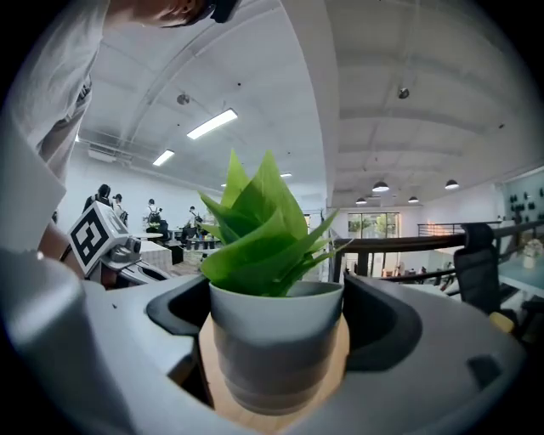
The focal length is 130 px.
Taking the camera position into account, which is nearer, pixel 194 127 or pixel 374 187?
pixel 194 127

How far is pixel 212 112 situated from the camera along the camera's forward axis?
95.25 inches

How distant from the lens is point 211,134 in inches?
127.49

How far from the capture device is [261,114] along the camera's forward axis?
2.663 meters

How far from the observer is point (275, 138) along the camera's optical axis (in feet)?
12.077

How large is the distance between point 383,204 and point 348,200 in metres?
1.866

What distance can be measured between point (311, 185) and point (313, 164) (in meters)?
0.937

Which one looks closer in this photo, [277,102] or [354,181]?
[277,102]

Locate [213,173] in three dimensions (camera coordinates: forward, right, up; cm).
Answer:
(594.0, -317.3, 208.0)

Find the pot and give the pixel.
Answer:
[277,340]

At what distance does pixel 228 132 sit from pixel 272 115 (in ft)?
4.704

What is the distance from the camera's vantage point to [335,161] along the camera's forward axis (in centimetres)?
201.5

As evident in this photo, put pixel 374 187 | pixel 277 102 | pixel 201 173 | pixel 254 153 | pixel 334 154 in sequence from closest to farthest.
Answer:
pixel 334 154 → pixel 277 102 → pixel 374 187 → pixel 254 153 → pixel 201 173

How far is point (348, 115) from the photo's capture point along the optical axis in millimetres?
2393

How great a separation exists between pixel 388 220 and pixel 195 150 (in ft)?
30.360

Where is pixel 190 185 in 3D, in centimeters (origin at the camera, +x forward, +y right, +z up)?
(517.9, -394.3, 134.1)

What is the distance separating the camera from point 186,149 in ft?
12.351

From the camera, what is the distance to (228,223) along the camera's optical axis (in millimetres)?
85
